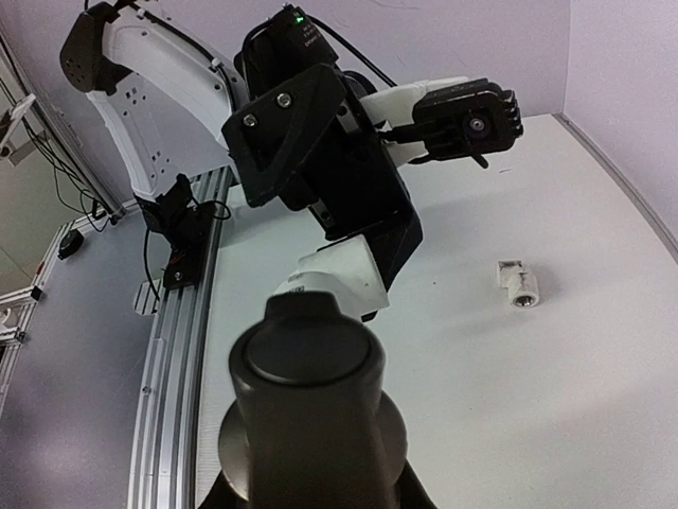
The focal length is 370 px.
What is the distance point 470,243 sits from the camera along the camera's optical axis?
0.490m

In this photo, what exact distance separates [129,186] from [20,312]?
0.427 meters

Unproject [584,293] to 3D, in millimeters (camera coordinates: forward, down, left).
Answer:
(390, 48, -325)

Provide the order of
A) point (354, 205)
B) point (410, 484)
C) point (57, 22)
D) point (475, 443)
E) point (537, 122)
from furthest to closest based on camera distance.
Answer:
point (537, 122) → point (57, 22) → point (475, 443) → point (354, 205) → point (410, 484)

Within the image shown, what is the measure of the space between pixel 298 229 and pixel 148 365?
32.0 centimetres

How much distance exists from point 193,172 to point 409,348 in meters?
0.580

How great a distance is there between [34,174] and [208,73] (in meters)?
1.279

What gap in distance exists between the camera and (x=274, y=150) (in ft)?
0.575

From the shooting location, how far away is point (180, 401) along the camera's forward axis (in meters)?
0.431

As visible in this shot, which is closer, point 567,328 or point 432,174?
point 567,328

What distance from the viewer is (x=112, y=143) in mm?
661

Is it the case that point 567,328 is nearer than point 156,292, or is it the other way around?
point 567,328

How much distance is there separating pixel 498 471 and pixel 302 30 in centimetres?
42.7

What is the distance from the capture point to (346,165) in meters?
0.203

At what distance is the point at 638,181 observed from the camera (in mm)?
469

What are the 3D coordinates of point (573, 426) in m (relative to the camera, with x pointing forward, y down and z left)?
(0.299, 0.182, -0.257)

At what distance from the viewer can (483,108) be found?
161 mm

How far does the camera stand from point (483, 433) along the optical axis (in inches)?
12.94

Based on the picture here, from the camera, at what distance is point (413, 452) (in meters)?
0.337

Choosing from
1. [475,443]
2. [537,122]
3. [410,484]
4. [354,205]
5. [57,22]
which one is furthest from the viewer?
[537,122]

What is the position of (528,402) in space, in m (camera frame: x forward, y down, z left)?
(0.334, 0.159, -0.213)

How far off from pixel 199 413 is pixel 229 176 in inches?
18.93

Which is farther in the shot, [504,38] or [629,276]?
[504,38]
